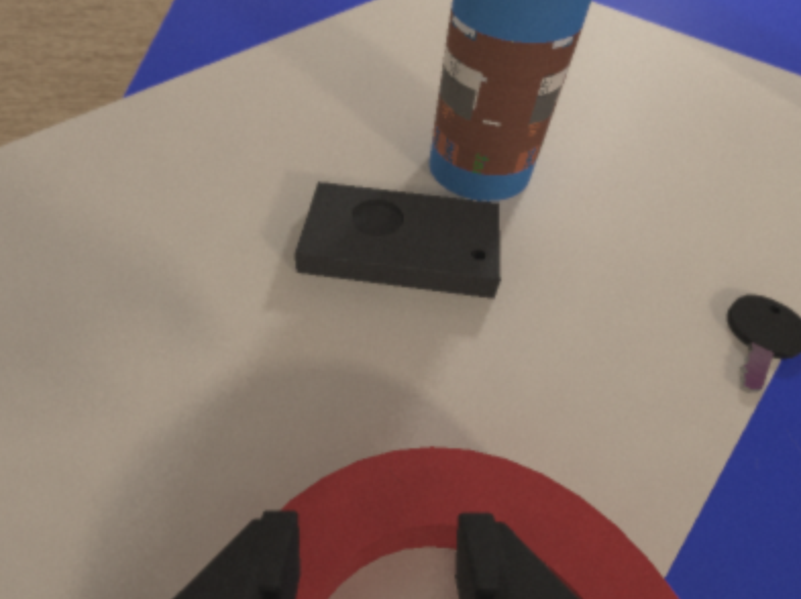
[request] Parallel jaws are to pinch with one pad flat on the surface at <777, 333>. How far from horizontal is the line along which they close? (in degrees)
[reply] ~90°.
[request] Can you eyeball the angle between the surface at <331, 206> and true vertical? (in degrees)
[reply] ~90°.
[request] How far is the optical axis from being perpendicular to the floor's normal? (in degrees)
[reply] ~52°.
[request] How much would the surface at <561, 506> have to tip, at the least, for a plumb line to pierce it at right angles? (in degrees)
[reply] ~0°.
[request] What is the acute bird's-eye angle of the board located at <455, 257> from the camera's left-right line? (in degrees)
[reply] ~6°.
